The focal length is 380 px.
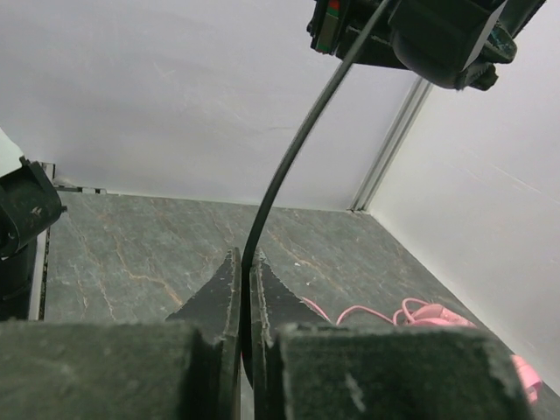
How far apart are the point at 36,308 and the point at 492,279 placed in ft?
2.43

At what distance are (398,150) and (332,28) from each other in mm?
771

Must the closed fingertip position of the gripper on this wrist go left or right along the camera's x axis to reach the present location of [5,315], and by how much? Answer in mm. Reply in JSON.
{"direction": "left", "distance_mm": 267}

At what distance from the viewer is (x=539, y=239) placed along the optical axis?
672 millimetres

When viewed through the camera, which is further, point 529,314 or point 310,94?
point 310,94

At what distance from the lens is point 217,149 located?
765mm

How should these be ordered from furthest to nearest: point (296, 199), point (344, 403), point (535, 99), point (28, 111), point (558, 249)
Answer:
point (296, 199), point (535, 99), point (558, 249), point (28, 111), point (344, 403)

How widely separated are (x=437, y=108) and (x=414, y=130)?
0.07 metres

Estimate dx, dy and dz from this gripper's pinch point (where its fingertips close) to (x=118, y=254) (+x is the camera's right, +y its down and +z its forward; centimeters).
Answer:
(-21.4, 4.5, 36.6)

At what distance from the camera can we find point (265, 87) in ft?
2.40

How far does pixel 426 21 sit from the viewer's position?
4.86 inches

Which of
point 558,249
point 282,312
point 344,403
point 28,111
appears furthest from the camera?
point 558,249

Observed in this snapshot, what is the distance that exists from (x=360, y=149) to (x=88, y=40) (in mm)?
614

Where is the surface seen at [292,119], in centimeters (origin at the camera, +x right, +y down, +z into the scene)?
(2.5, -19.0, 79.8)

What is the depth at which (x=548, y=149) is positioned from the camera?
67.2cm

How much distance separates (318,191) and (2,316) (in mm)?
711

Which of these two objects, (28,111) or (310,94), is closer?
(28,111)

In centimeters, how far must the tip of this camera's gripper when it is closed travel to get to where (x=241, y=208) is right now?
60.7

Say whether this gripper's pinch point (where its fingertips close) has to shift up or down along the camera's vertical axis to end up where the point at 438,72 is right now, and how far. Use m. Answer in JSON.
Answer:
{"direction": "up", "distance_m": 0.066}

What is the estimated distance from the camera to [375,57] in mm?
209

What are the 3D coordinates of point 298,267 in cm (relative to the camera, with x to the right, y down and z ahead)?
(3.1, 9.8, 64.9)

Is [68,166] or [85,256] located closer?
[85,256]

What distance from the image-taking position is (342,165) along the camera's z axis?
3.051 feet

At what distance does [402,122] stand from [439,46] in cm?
82.2

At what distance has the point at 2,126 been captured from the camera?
1.914ft

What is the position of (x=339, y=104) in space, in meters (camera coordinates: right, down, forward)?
(0.127, -0.227, 0.826)

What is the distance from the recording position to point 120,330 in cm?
3.2
